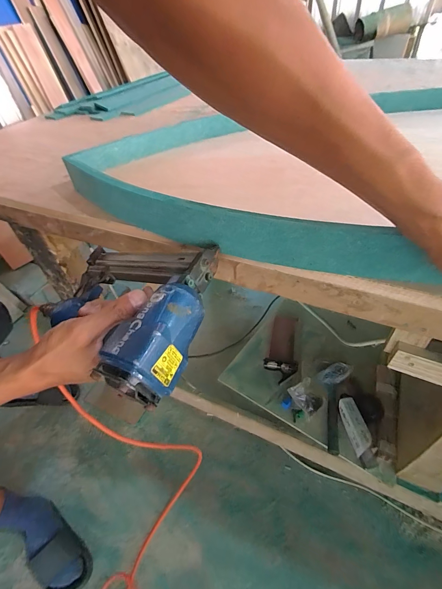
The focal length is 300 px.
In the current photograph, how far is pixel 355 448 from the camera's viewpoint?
0.707m

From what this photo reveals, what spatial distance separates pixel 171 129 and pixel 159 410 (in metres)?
0.883

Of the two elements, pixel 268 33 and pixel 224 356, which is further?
pixel 224 356

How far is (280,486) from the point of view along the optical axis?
0.853m

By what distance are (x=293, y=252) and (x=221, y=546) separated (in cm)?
83.5

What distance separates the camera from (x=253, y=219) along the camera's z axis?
0.943 feet

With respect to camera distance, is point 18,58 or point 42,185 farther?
point 18,58

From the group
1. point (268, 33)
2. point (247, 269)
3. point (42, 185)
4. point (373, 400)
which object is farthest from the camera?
point (373, 400)

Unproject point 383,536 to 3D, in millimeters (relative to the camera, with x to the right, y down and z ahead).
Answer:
(416, 620, 757)

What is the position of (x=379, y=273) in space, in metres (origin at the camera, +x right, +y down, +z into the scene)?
(0.150, -0.020, 0.279)

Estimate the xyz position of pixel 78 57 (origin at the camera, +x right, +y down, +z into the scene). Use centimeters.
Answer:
(-83.3, -138.1, 172.9)

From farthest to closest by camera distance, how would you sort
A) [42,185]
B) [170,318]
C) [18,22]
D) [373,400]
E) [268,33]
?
[18,22], [373,400], [42,185], [170,318], [268,33]

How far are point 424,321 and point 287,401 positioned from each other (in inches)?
20.69

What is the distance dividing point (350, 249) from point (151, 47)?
217 mm

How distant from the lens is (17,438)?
3.321ft

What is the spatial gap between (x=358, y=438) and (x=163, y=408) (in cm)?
63.7

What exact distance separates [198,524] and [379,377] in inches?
25.25

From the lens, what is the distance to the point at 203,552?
766 millimetres

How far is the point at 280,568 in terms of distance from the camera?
0.759 m

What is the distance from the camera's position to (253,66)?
16.8cm

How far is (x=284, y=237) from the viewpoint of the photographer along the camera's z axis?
0.285 meters

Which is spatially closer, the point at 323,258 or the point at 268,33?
the point at 268,33

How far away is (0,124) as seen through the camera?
802 mm
